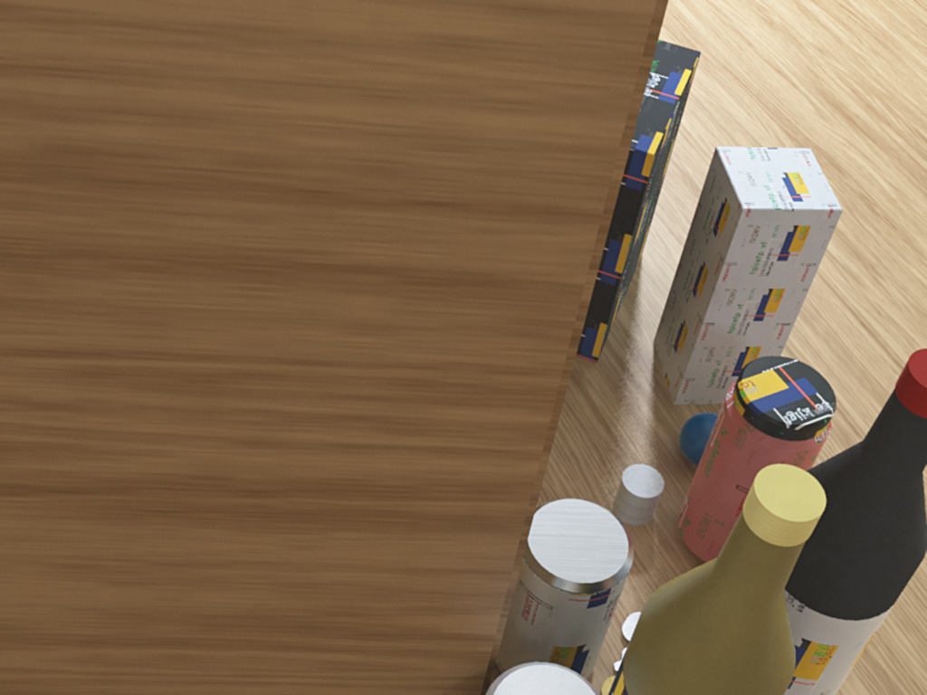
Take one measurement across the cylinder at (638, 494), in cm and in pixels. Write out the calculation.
Physical size ≈ 2.8 cm
Endpoints: (619, 488), (657, 501)
Size in pixels = sqrt((657 - 619)^2 + (501 - 488)^2) = 40 px
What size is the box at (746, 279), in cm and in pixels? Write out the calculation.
Physical size ≈ 20.5 cm
Endpoints: (707, 403), (788, 149)
Size in pixels = sqrt((788 - 707)^2 + (403 - 149)^2) = 267 px
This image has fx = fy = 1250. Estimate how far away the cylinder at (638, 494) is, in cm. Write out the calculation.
Depth = focal length * physical size / size in pixels = 1250 * 2.8 / 40 = 87.5 cm
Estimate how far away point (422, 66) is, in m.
0.392
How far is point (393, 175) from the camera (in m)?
0.422
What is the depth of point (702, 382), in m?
0.945
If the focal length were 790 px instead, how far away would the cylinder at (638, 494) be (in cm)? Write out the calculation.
Depth = focal length * physical size / size in pixels = 790 * 2.8 / 40 = 55.3 cm
